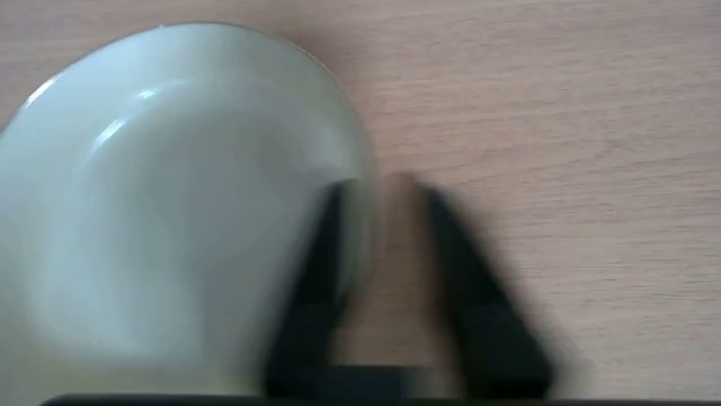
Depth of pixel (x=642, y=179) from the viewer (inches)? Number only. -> 5.1
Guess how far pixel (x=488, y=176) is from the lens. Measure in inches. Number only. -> 5.4
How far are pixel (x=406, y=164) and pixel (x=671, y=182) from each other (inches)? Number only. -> 3.6
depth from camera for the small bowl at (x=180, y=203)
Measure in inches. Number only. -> 5.8
